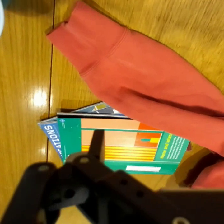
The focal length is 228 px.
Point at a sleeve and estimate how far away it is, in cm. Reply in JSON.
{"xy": [145, 71], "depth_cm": 37.3}
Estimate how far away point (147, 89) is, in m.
0.40
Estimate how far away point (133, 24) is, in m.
0.33
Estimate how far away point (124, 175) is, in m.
0.10
